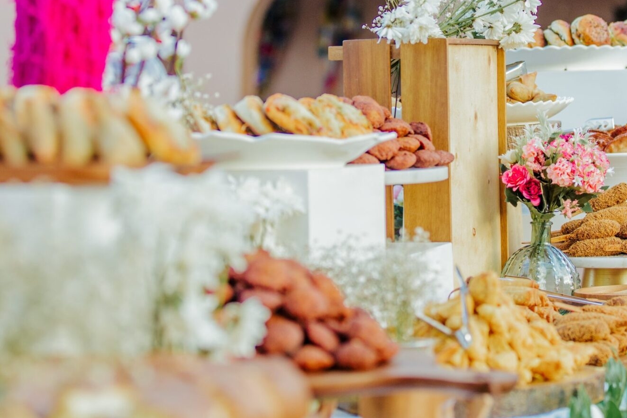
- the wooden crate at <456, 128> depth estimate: 324 cm
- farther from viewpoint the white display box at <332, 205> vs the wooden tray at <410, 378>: The white display box
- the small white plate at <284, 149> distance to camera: 243 cm
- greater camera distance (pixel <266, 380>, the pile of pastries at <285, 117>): The pile of pastries at <285, 117>
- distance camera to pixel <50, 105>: 195 cm
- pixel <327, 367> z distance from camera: 200 cm
